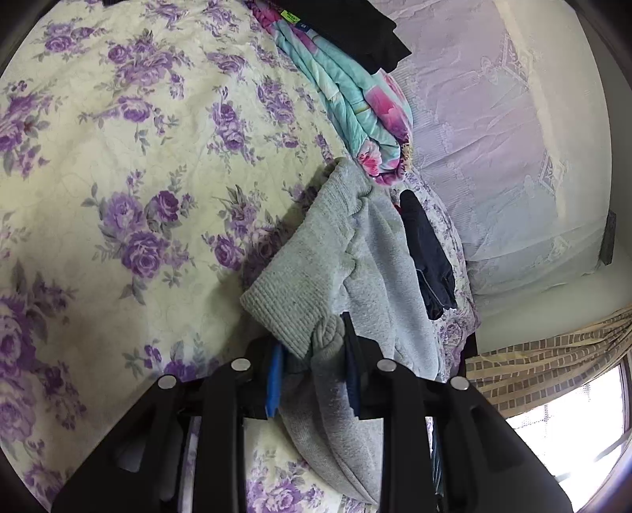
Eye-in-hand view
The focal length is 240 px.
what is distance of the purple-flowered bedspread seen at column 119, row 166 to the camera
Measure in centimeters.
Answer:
7.6 centimeters
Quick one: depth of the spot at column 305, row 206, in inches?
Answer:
8.3 inches
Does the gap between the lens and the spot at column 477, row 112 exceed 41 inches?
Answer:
No
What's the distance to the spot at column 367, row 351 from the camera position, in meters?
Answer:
0.087 meters
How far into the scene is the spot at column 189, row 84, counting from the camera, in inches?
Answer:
4.6 inches
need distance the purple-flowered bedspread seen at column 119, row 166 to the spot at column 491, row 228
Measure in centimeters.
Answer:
101.6 centimeters
